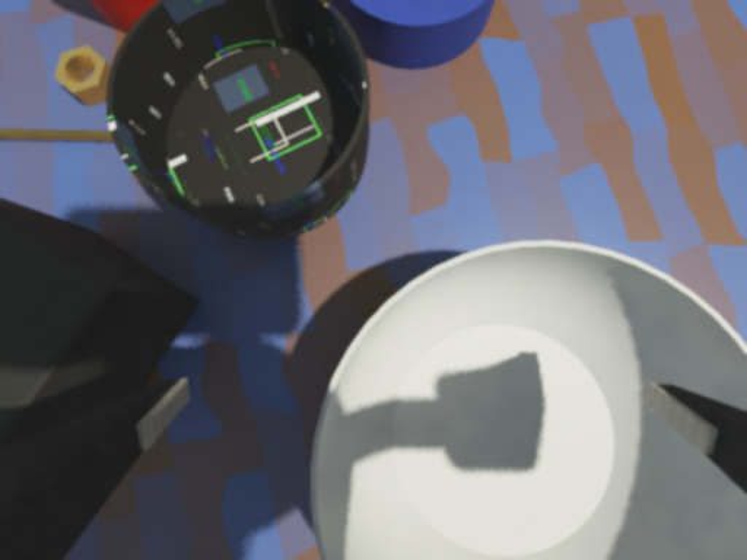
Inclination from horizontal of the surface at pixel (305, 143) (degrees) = 0
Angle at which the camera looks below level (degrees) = 83
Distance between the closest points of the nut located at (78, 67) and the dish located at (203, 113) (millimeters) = 24
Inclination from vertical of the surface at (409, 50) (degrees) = 0
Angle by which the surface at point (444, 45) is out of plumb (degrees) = 0
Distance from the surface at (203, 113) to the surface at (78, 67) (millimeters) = 50
